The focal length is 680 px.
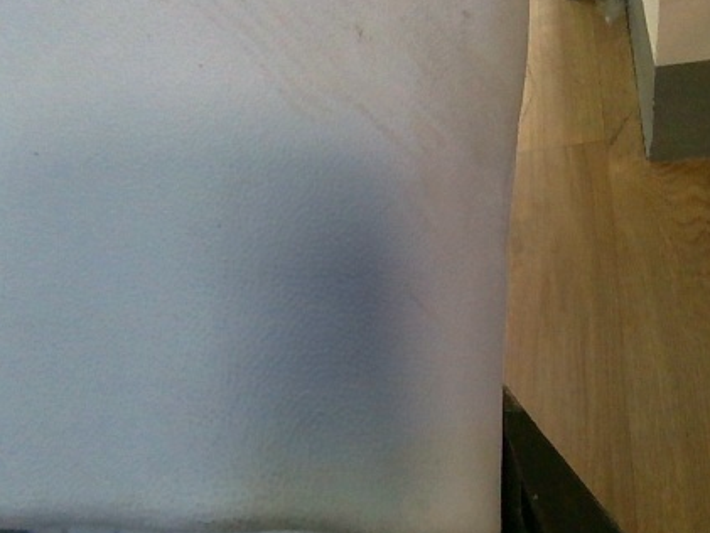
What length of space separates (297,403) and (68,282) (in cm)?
2.6

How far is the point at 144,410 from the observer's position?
0.064 meters

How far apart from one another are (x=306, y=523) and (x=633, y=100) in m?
0.683

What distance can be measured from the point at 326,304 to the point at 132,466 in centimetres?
2.3

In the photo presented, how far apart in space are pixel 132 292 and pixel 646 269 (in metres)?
0.563

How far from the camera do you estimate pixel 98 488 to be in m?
0.063

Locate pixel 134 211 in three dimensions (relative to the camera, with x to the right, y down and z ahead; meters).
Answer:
(-0.022, -0.005, 0.068)

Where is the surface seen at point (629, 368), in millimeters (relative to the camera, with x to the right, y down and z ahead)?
(219, 81, 520)

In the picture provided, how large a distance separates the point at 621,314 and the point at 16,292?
542 millimetres

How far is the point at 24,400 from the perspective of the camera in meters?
0.066

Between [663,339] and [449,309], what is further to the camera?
[663,339]

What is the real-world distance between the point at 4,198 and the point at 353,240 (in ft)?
0.116

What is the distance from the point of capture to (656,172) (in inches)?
23.78

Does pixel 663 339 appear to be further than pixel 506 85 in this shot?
Yes

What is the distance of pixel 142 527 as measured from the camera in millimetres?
64

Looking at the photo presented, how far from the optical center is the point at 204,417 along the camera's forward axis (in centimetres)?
6.4

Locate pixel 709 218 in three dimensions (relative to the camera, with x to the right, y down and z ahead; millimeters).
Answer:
(309, -42, 565)

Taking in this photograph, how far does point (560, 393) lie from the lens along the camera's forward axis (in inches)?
20.79

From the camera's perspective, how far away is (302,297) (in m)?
0.066

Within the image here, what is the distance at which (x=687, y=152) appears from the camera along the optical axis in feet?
1.998

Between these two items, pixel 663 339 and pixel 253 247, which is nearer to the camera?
pixel 253 247
